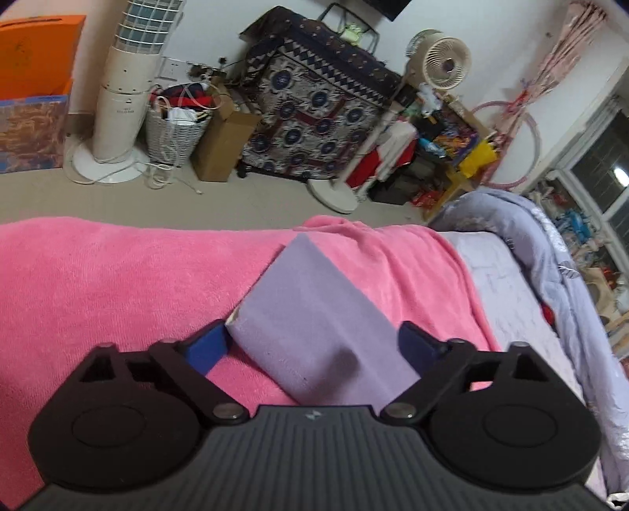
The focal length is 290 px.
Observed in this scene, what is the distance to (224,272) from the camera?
0.16 metres

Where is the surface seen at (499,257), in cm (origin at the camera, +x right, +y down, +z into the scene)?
(46.1, 0.4, 64.2)

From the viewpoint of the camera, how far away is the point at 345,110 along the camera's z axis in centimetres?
112.0

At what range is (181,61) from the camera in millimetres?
846

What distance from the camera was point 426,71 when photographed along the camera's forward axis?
3.076ft

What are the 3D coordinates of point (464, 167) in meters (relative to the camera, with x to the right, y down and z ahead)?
(1.036, -0.620, 1.818)

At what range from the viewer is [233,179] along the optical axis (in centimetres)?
112.2

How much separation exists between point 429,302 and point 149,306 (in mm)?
257

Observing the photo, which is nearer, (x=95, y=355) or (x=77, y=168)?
(x=95, y=355)

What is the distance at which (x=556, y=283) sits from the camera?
2.208 feet

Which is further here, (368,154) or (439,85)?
(368,154)

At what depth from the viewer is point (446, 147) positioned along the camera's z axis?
5.191 feet

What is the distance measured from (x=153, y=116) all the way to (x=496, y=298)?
41.61 inches

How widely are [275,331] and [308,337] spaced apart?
2.0 cm

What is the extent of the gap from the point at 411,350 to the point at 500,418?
2.84 inches

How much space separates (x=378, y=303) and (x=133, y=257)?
17.9 centimetres

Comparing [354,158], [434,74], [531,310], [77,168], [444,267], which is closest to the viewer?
[444,267]

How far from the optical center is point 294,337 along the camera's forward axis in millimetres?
155

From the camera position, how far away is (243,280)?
0.16 metres

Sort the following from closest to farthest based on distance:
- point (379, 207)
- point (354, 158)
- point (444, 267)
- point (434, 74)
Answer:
point (444, 267) → point (434, 74) → point (354, 158) → point (379, 207)

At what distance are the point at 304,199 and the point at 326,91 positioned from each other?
489 millimetres

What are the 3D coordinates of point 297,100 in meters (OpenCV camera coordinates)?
(-0.072, -0.580, 0.990)

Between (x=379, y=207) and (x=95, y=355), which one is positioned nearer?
(x=95, y=355)
